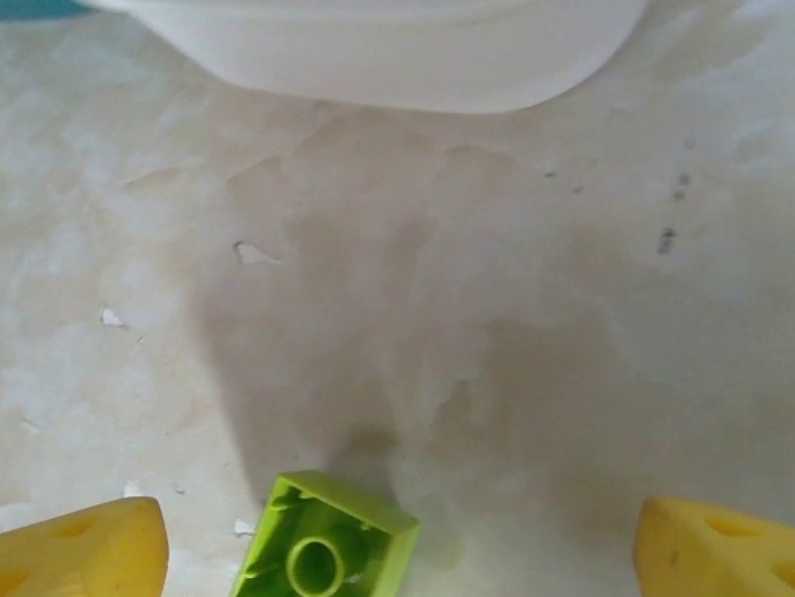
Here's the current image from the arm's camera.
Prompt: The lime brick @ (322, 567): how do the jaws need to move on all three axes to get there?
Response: The fingertips need to go 1.8 centimeters to the left, 4.7 centimeters down and 3.3 centimeters forward.

